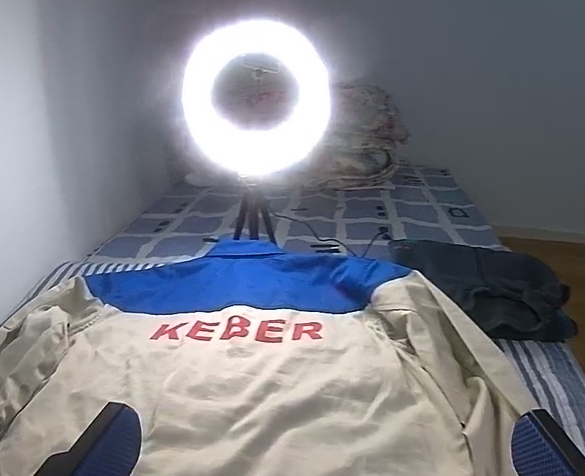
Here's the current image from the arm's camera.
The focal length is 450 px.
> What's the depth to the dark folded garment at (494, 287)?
0.63 meters.
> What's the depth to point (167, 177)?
1.48 meters.
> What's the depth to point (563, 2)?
1.44 meters.
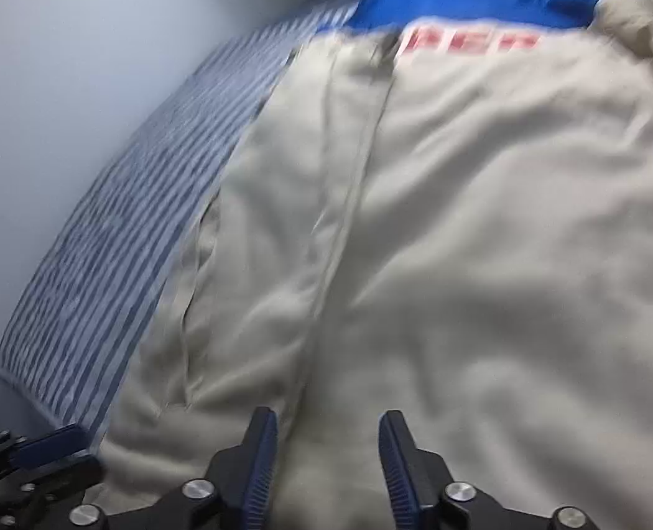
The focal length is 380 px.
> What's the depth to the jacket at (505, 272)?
0.19 meters.
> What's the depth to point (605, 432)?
0.12 meters.
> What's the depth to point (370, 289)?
0.21 meters.
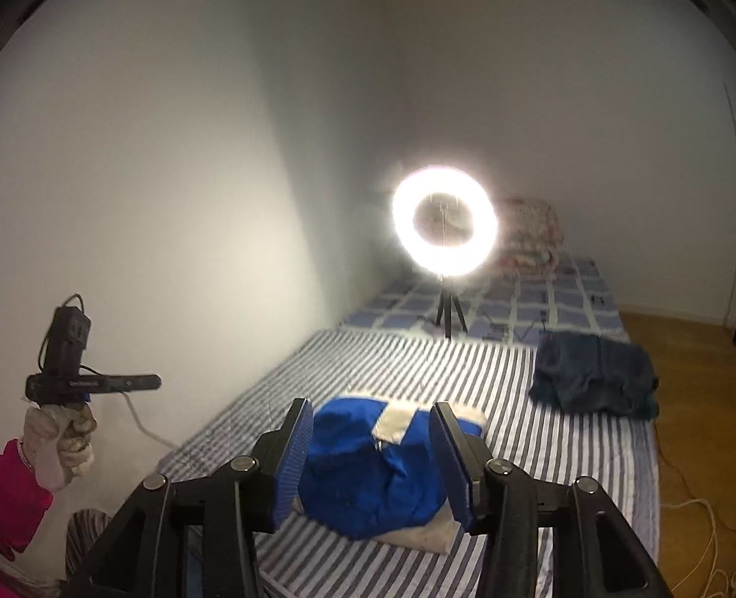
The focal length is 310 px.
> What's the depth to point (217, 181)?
0.67 meters.
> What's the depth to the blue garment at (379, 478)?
0.40 meters.
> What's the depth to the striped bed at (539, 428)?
0.48 meters.
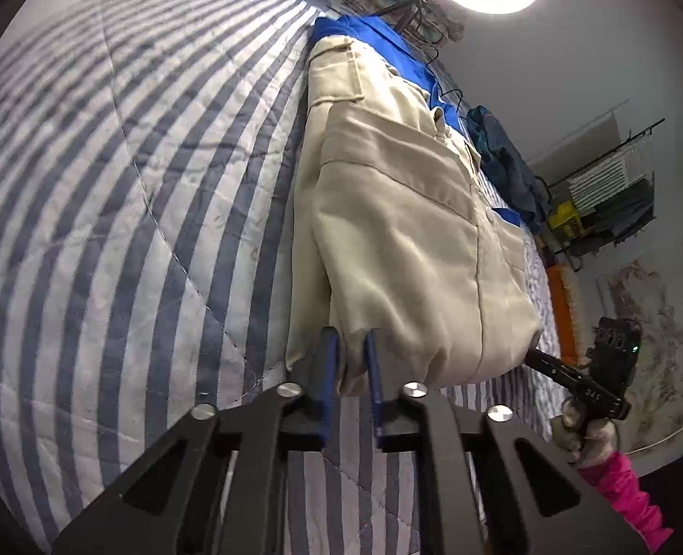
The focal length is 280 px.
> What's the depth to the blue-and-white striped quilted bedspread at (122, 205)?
0.10 meters.
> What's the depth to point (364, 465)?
0.13 meters.
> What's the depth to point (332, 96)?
0.17 meters.
